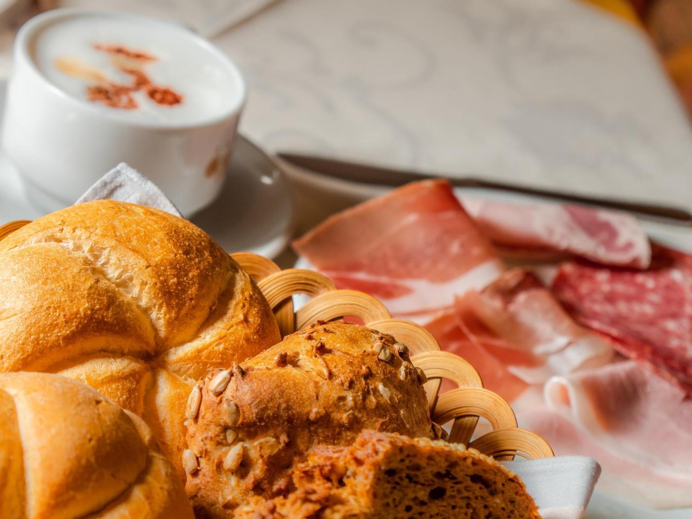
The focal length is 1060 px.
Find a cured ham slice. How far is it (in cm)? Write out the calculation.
Location: (403, 249)
Opposite edges: (293, 243), (497, 257)
Size in pixels = sqrt((497 - 293)^2 + (257 - 243)^2) = 204 px
Real size: about 10.4 cm
Depth = focal length * real size / size in pixels = 1060 * 10.4 / 204 = 54.0 cm
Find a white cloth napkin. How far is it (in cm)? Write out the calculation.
Location: (128, 189)
Opposite edges: (94, 184), (178, 211)
Size in pixels = sqrt((178 - 94)^2 + (211 - 184)^2) = 88 px
Real size: about 3.3 cm
Depth = focal length * real size / size in pixels = 1060 * 3.3 / 88 = 39.8 cm
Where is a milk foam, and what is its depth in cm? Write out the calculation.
Location: (162, 71)
Opposite edges: (34, 38), (241, 94)
Size in pixels = sqrt((241 - 34)^2 + (94 - 38)^2) = 214 px
Real size: about 9.5 cm
Depth = focal length * real size / size in pixels = 1060 * 9.5 / 214 = 47.1 cm
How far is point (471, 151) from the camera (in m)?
0.643
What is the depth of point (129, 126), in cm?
42.3
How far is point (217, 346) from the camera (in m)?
0.343
